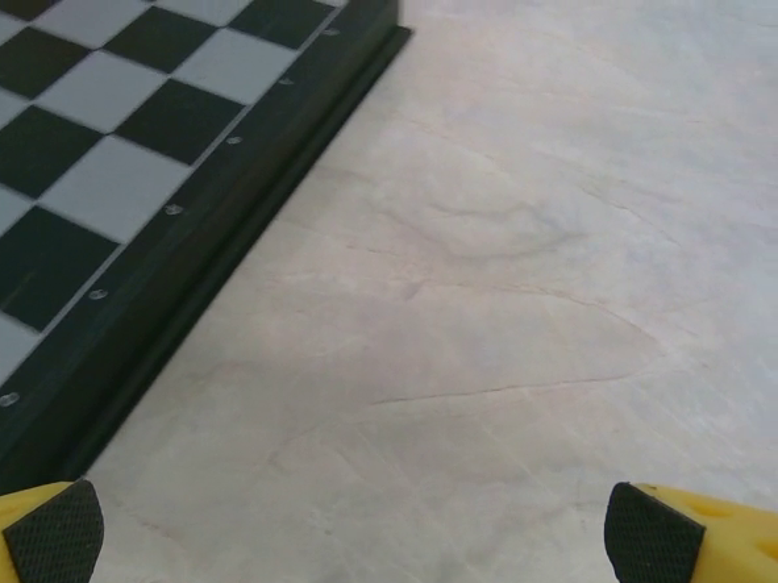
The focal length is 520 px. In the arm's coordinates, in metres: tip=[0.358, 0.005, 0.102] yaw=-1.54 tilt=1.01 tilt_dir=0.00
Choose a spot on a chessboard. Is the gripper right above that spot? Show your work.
Chessboard: pixel (54, 145)
Where the gripper would land: (342, 565)
Gap right in the image ≈ -0.112 m
Gap up in the image ≈ 0.143 m
Image right, in the arm's axes = (cos(yaw), sin(yaw)) = (cos(-1.54), sin(-1.54)) = (0.031, -1.000)
Image up, in the arm's axes = (-sin(yaw), cos(yaw)) = (1.000, 0.031)
Move = gap right × image right + gap up × image up = -0.112 × (0.031, -1.000) + 0.143 × (1.000, 0.031) = (0.140, 0.116) m
Goal = tip + move = (0.358, 0.005) + (0.140, 0.116) = (0.498, 0.121) m
Length of the move = √(0.140² + 0.116²) = 0.182 m
Lined up (within 0.02 m)? 0.182 ≥ 0.02, so no
